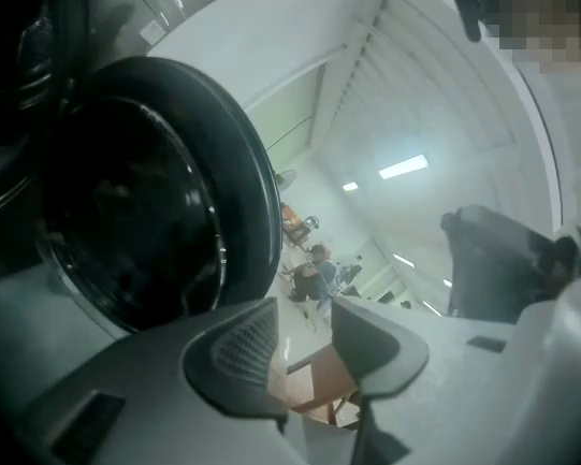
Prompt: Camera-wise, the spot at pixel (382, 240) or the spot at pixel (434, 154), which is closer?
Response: the spot at pixel (434, 154)

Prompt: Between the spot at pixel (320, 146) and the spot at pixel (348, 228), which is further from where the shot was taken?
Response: the spot at pixel (348, 228)

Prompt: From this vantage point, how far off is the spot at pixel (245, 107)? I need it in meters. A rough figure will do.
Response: 1.5 m

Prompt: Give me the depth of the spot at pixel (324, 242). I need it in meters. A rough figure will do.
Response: 6.2 m

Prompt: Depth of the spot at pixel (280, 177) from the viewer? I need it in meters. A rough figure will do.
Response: 3.5 m

